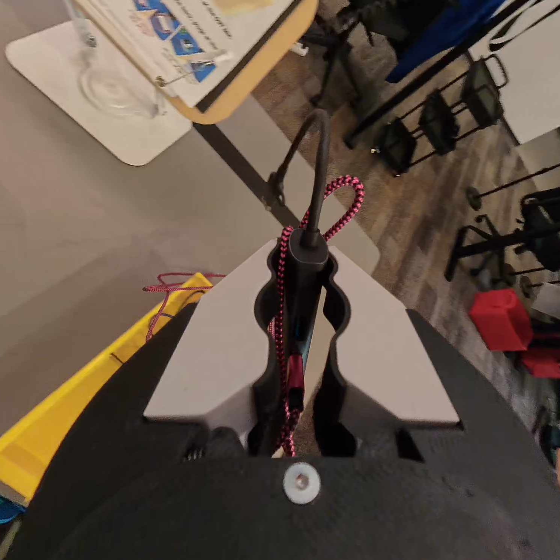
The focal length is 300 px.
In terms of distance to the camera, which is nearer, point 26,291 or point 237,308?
point 237,308

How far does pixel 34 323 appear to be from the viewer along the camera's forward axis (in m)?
0.421

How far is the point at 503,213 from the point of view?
314.9 cm

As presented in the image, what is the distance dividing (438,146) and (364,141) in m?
0.484

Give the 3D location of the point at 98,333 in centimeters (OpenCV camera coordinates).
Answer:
(-25.5, 7.5, 45.3)

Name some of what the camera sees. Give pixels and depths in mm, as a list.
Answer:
- white stand (95, 96): 504 mm
- hub (305, 286): 119 mm
- short black lead (320, 166): 110 mm

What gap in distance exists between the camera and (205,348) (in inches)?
3.18

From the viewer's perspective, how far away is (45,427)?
0.403 m

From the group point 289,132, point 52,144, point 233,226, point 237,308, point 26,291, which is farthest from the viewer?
point 289,132

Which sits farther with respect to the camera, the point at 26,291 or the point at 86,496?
the point at 26,291

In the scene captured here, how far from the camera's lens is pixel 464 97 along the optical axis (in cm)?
154.1

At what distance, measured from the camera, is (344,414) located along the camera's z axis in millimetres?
72

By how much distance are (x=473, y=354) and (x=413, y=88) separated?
6.397 feet

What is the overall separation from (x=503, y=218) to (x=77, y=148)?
12.647 feet

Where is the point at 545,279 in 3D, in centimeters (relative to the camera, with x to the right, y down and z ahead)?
(322.1, -1.2, 340.8)

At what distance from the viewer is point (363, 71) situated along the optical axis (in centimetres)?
219.6

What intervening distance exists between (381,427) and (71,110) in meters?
0.616

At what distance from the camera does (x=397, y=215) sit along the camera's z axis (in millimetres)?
2085
